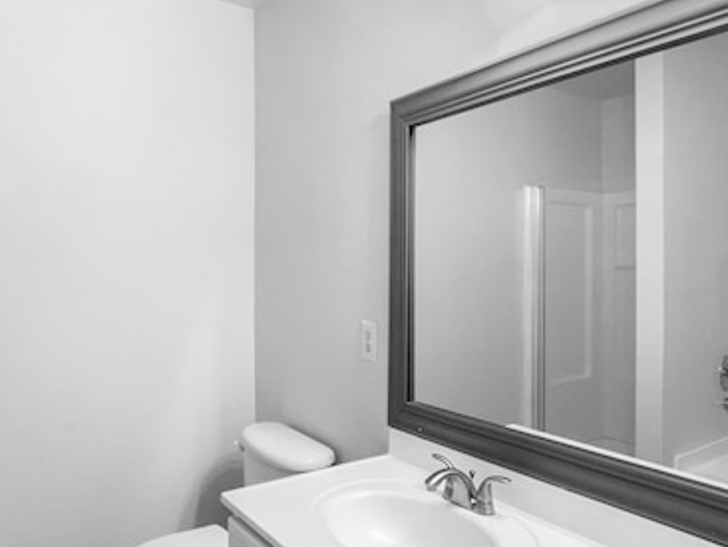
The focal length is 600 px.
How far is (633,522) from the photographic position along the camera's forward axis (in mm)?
1131

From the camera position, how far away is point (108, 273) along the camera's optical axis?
2.21 m

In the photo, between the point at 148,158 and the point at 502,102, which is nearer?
the point at 502,102

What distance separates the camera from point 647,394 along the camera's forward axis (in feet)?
3.82

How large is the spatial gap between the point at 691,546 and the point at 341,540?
0.69 m

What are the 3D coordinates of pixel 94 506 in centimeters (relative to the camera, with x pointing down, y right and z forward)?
(85, -99, 222)

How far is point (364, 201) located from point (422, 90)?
42 cm

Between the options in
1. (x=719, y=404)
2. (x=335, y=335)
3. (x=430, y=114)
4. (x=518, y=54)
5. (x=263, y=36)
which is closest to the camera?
(x=719, y=404)

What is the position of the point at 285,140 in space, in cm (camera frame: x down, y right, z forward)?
(-52, -31, 230)

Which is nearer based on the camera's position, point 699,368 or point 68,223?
point 699,368

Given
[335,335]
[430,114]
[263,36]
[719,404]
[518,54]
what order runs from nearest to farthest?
[719,404] < [518,54] < [430,114] < [335,335] < [263,36]

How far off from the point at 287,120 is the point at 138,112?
57cm

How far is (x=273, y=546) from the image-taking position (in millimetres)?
1252

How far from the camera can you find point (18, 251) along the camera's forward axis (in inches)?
80.1

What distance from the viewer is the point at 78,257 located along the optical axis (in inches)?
84.6

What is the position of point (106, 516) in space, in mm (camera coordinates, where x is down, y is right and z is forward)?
(897, -957, 2245)

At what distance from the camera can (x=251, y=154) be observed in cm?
253

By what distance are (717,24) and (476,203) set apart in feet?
2.23

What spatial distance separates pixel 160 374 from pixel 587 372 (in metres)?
1.66

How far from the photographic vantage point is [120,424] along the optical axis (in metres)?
2.26

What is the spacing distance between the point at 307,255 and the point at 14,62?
120 centimetres

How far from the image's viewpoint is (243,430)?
237cm

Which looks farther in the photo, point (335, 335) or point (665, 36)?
point (335, 335)
